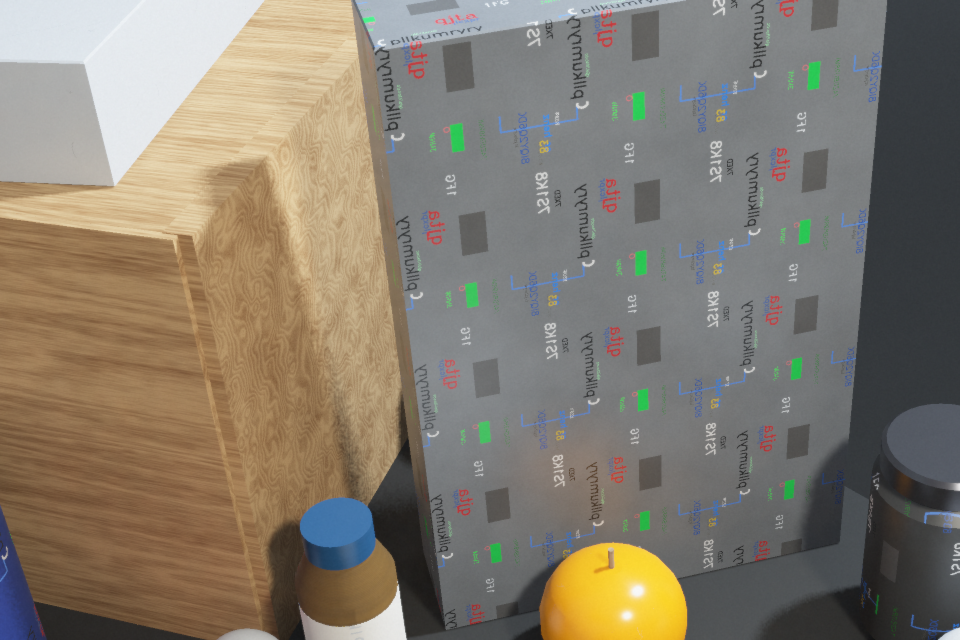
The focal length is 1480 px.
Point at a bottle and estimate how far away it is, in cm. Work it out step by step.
Location: (346, 576)
Edge pixels: (294, 579), (394, 565)
Apparent span = √((394 - 294)² + (579 - 565)²) = 101 px
Physical span ≈ 4.2 cm
Depth = focal length · physical span / apparent span = 1480 · 4.2 / 101 = 61.5 cm
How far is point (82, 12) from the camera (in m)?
0.602
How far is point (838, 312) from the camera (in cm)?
63.4
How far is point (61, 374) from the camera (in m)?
0.620
